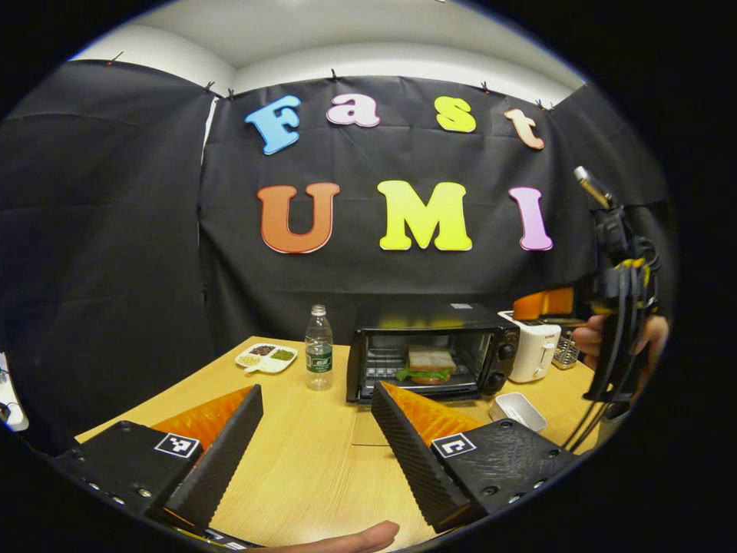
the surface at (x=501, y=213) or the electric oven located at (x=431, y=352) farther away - The surface at (x=501, y=213).
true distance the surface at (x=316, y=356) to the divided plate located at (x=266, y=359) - 18.9 cm.
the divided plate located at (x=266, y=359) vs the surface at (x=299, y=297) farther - The surface at (x=299, y=297).
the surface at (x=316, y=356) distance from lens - 47.2 cm.
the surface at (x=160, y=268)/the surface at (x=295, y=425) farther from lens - The surface at (x=160, y=268).
